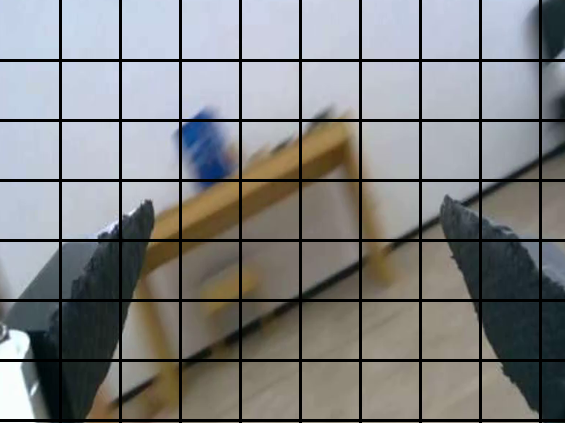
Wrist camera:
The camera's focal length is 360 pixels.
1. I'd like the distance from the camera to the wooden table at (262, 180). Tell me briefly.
2.0 m or so.
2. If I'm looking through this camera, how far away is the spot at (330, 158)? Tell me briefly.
2.3 m.
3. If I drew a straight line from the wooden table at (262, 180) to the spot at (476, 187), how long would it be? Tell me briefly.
Somewhere around 1.5 m.
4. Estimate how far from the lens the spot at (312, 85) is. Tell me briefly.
Around 2.3 m.
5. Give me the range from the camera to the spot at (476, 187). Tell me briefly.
Somewhere near 2.5 m.
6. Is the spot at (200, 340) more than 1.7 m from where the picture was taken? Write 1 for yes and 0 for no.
1
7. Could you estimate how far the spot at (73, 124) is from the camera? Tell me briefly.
About 2.2 m from the camera.
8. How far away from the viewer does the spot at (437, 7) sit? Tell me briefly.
2.4 m, roughly.
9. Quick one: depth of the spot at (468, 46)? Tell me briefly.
Somewhere near 2.5 m.
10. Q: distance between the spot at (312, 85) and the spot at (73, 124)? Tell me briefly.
Close to 1.5 m.
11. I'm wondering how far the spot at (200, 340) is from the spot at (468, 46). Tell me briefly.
~2.4 m
